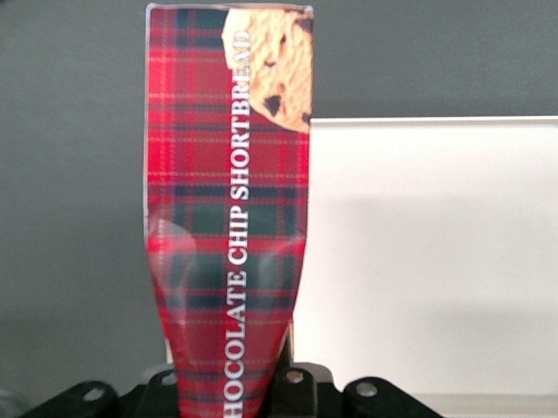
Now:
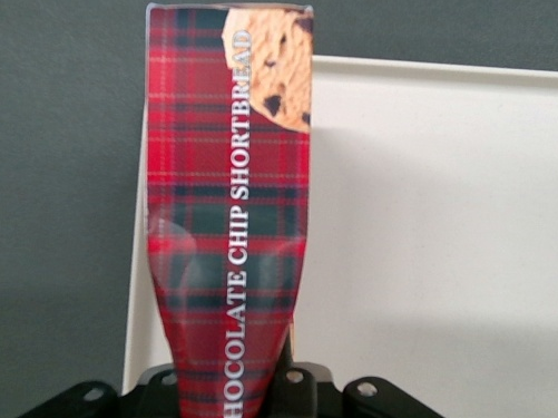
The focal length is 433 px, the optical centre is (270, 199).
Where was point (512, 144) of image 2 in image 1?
[379, 159]
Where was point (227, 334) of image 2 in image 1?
moved
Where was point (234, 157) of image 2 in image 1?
moved
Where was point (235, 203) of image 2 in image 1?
moved
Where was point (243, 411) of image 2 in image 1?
moved
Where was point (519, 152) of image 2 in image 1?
[384, 163]
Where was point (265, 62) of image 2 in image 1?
moved
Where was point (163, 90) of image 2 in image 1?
moved
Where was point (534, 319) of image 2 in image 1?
[399, 260]
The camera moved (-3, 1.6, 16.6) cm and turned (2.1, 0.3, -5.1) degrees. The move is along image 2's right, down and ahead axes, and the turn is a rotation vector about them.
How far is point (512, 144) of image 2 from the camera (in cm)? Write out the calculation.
Same point in image 1: (379, 159)
Lens distortion: small
Without the rotation = (379, 159) rotated by (-2.1, -0.3, 5.1) degrees = (379, 185)
Parallax in x = 379 - 512 = -133 px
Pixels from centre = 379 - 270 = 109 px
Depth = (focal length * move right - pixels from centre * move ahead) / parallax = (433 * (-3) - 109 * 16.6) / (-133) = (-1299 - 1809.4) / (-133) = -3108.4 / (-133) = 23.4 cm
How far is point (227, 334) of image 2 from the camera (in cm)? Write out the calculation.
Same point in image 1: it moved, so can't triangulate
Depth: about 9.4 cm
